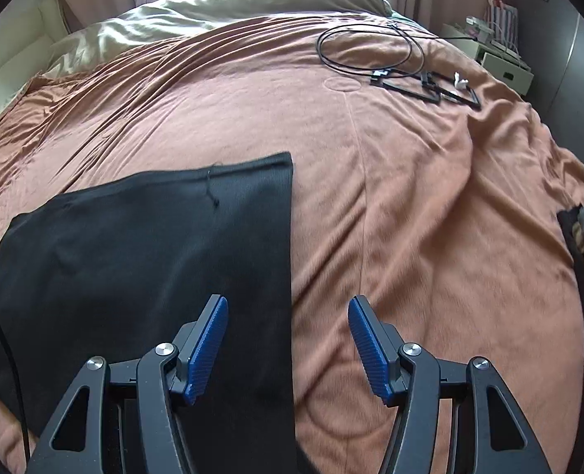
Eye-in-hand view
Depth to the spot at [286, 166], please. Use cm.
21.6 cm.
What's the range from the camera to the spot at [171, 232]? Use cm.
Somewhere near 18.8 cm.
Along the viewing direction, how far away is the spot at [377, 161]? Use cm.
About 21.5 cm.
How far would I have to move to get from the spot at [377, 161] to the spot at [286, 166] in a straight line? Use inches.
Around 3.2 in, point to point.
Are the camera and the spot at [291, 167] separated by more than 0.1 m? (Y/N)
Y
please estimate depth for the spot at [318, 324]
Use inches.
5.7 in or so.
